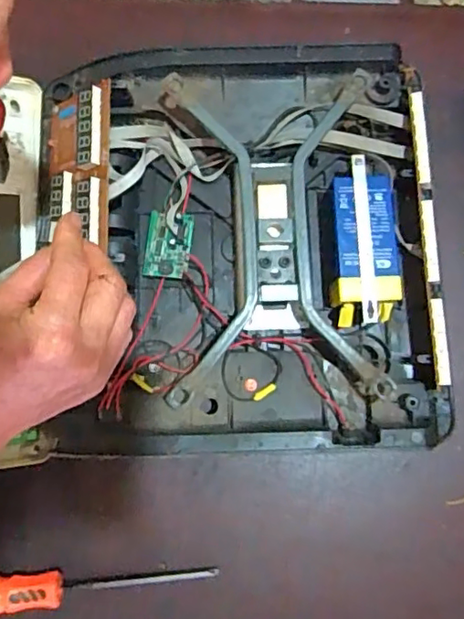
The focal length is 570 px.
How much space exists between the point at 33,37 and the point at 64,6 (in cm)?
4.9

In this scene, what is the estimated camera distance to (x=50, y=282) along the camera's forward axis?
31.6cm

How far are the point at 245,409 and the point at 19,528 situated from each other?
0.212 m

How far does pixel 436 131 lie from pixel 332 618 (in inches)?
16.94

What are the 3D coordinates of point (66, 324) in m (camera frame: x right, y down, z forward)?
(-0.089, 0.007, 0.307)

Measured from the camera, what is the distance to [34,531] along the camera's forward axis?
481mm

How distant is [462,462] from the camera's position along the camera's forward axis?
0.481 meters

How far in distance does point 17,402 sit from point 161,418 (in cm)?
14.3

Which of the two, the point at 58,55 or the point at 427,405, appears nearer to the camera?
the point at 427,405

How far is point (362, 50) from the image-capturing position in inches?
18.06

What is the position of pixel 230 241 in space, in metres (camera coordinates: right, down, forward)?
(-0.001, -0.059, 0.482)

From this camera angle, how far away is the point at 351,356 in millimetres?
427

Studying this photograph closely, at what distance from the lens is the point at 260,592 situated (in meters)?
0.474

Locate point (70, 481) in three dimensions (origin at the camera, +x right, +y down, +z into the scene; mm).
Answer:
(-135, 142, 490)

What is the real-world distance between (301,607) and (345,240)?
0.966 ft

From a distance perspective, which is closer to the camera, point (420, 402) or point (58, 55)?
point (420, 402)

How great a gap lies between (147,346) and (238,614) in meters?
0.223

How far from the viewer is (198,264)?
1.541 ft

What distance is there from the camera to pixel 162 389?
1.491 feet

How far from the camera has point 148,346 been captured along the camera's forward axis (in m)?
0.469
